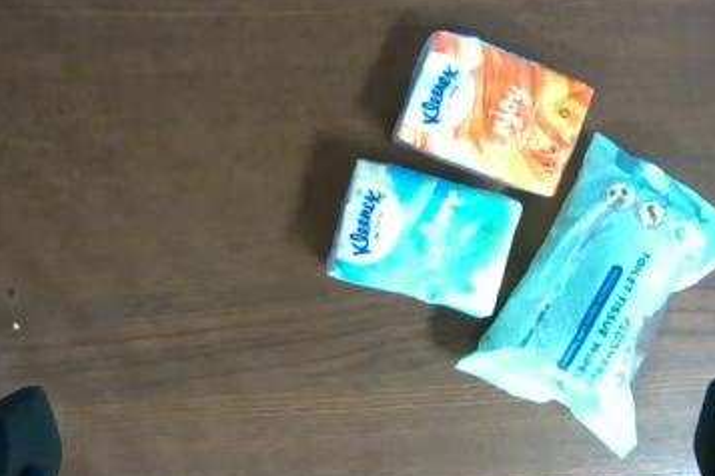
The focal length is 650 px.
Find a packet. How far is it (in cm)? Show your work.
Location: (641, 239)
Edge pixels: (549, 400), (676, 182)
Apparent size = sqrt((676 - 549)^2 + (400 - 182)^2) = 252 px
Real size: about 11.0 cm
Distance from the camera = focal length * real size / apparent size = 650 * 11.0 / 252 = 28.4 cm
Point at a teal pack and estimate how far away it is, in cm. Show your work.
Location: (427, 229)
Edge pixels: (343, 215), (505, 260)
Apparent size = sqrt((505 - 343)^2 + (260 - 215)^2) = 168 px
Real size: about 7.1 cm
Distance from the camera = focal length * real size / apparent size = 650 * 7.1 / 168 = 27.5 cm
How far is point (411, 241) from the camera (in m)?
0.273
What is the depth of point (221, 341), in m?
0.297
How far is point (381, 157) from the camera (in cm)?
30.5
